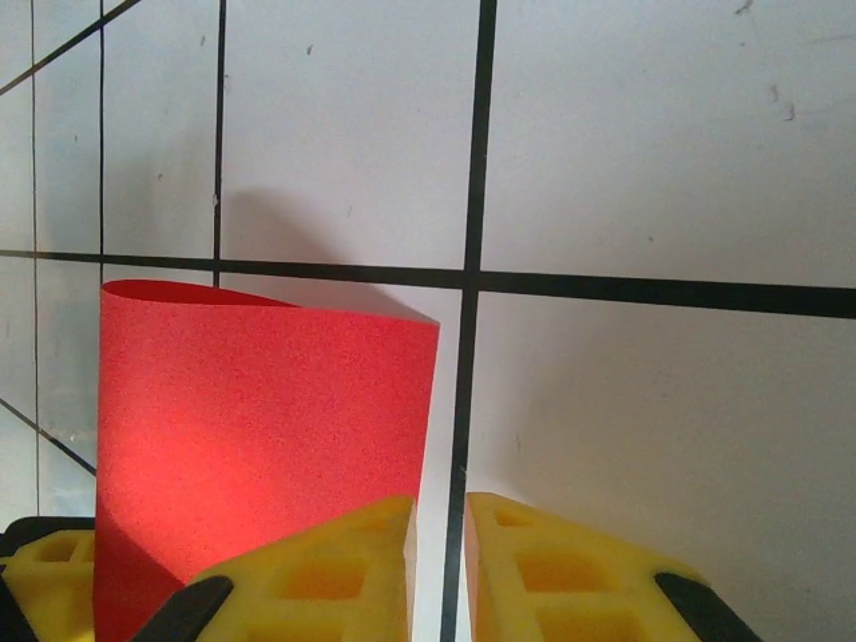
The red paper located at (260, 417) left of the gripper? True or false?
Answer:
True
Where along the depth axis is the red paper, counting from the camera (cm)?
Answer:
11.9
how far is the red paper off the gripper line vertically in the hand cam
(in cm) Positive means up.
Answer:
+0.1
